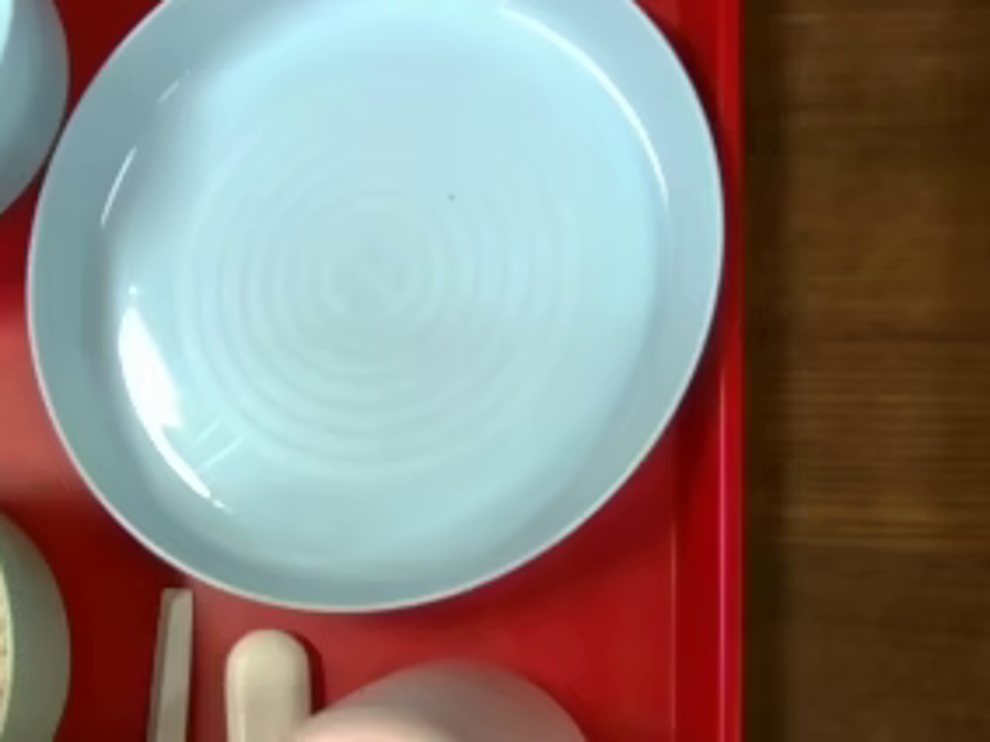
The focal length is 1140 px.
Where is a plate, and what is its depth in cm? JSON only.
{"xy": [376, 253], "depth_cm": 30.9}
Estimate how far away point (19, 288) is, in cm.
33.6
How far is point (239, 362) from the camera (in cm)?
31.4
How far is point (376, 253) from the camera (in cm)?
30.9
